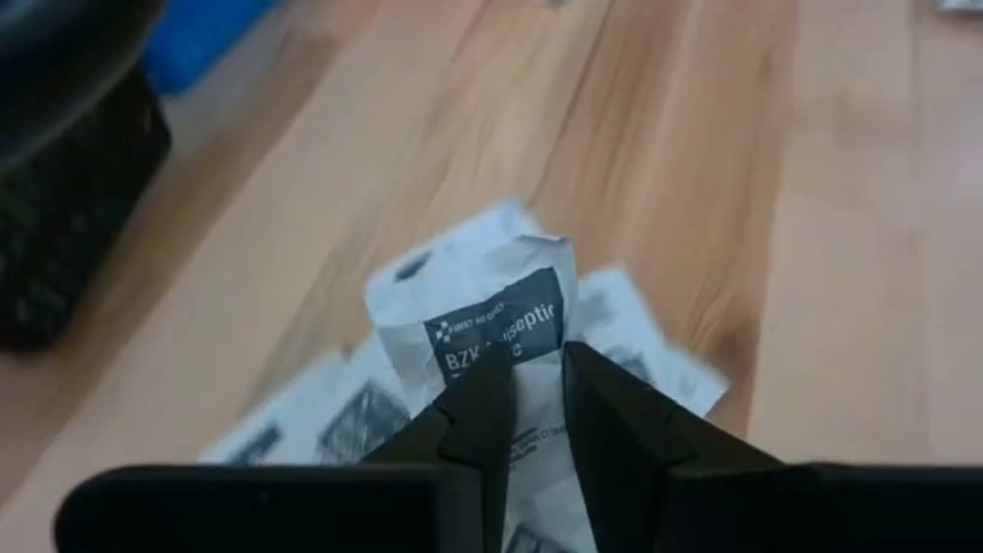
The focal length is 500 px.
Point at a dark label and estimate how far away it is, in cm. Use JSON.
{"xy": [516, 320], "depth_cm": 11.8}
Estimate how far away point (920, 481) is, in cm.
3.5
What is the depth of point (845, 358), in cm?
14.0
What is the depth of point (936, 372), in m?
0.14
